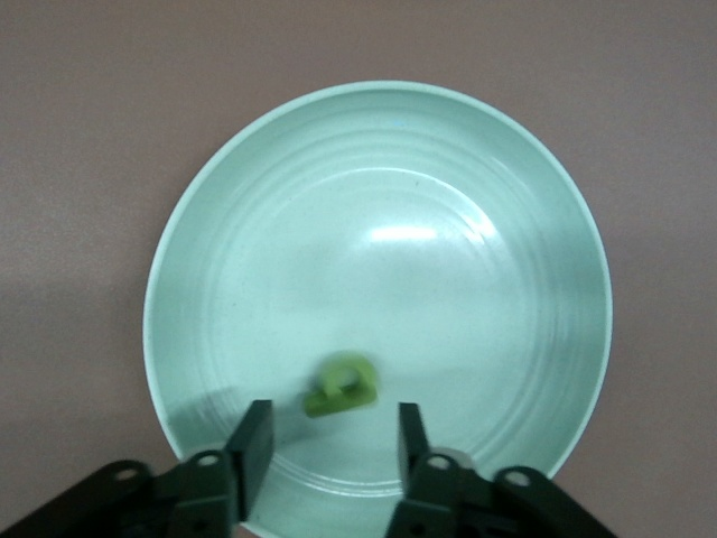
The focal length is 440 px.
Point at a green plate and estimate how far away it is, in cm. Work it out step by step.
Pixel: (389, 223)
Endpoints: (149, 384), (595, 225)
Size in the image = √((595 − 149)² + (384 − 225)²) = 473 px
Real size ≈ 19.7 cm
Distance = focal length × real size ÷ size in the image = 440 × 19.7 ÷ 473 = 18.3 cm
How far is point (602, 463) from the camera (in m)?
0.232
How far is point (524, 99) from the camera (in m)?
0.213
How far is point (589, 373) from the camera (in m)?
0.197
